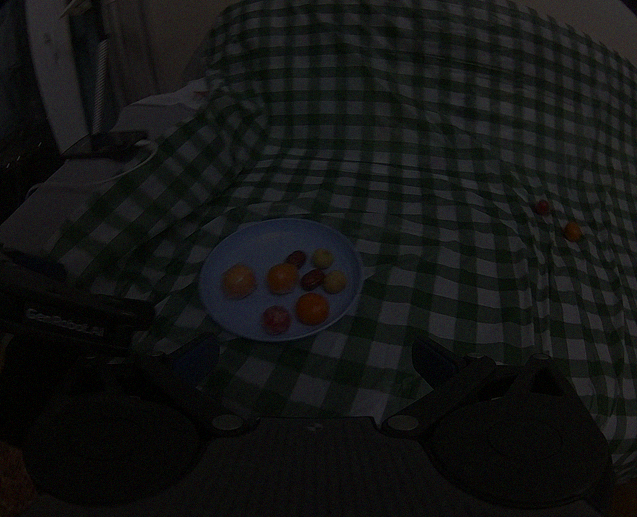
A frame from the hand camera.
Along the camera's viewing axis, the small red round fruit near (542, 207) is 45.0 centimetres out.
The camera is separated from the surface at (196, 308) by 33.7 centimetres.
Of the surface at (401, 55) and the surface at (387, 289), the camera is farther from the surface at (401, 55).
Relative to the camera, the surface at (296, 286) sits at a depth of 36.6 centimetres.
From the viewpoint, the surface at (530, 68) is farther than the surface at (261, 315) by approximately 10.0 centimetres.
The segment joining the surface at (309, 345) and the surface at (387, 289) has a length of 12.2 centimetres.
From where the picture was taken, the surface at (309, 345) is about 31.4 centimetres away.
